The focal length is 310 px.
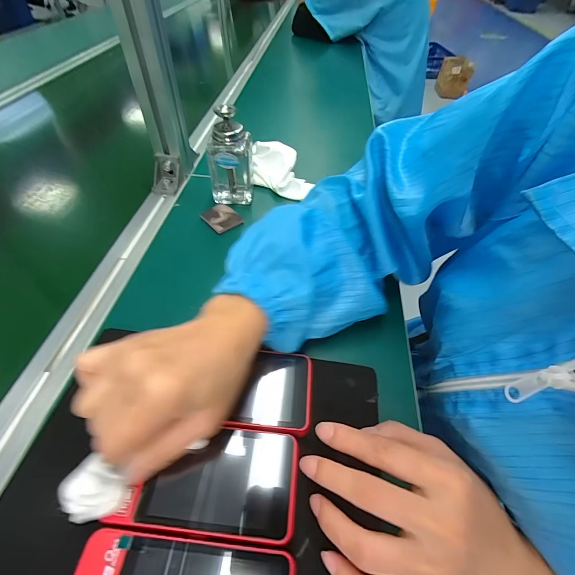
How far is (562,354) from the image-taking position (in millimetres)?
159

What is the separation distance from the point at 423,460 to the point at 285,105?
81.9 cm

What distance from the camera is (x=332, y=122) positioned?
91.7cm

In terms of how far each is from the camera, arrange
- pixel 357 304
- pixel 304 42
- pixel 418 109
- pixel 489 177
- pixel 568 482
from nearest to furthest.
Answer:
pixel 568 482 < pixel 489 177 < pixel 357 304 < pixel 304 42 < pixel 418 109

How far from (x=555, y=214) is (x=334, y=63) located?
3.542 ft

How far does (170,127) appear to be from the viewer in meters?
0.436

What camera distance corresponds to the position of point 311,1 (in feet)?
3.037

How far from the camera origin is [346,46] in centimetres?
102.4

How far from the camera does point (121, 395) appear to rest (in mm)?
174

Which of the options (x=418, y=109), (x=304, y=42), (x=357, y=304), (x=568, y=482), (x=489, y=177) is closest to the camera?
(x=568, y=482)

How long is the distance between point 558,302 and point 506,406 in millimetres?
66

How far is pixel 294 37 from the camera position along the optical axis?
992 millimetres

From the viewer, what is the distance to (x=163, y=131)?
43.4cm

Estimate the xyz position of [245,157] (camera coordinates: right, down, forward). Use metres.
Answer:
(-0.052, -0.161, 0.390)

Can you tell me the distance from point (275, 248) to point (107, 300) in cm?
21.1

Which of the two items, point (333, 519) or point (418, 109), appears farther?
point (418, 109)

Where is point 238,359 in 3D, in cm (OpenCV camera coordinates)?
(-3.3, 4.8, 21.0)

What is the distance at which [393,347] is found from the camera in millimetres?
295

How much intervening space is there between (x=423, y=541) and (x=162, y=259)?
1.212 ft

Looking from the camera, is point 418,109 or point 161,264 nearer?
point 161,264

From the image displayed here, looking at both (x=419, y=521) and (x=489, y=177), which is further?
(x=489, y=177)

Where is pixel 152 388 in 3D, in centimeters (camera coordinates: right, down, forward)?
(-7.2, 5.4, 16.9)

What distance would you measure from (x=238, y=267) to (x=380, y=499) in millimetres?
180
